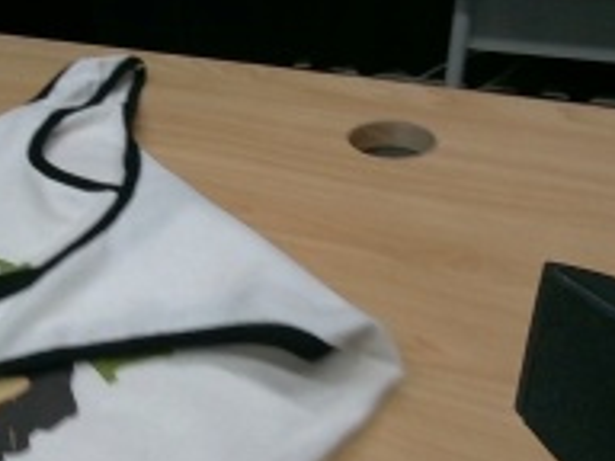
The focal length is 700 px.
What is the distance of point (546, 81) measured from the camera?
2069 millimetres

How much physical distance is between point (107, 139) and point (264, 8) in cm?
152.7

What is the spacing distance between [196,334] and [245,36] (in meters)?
1.660

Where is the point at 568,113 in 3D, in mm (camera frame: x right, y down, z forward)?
(152, -69, 451)

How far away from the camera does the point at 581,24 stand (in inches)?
71.17

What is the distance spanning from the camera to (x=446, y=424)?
0.244 m

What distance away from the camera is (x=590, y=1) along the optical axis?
1775 mm

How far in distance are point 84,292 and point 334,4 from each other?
1833 mm

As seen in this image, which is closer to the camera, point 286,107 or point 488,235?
point 488,235

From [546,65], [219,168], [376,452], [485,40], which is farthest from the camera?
[546,65]

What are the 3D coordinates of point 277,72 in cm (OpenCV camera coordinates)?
(-2.4, -11.5, 51.3)

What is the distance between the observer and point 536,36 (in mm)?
1856

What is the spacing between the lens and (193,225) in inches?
12.24

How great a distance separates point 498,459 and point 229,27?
162.0 centimetres

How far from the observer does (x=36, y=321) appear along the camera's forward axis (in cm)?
26.7

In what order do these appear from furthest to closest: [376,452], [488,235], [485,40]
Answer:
[485,40] > [488,235] > [376,452]

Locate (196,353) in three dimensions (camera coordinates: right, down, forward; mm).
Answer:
(-42, 47, 261)

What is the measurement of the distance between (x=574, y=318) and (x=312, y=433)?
0.480 feet

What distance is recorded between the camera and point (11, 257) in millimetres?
311

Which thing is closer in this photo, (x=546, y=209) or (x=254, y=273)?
(x=254, y=273)

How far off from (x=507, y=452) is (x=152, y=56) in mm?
419

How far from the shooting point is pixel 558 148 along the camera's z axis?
0.414 meters

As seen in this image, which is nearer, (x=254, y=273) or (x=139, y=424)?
(x=139, y=424)
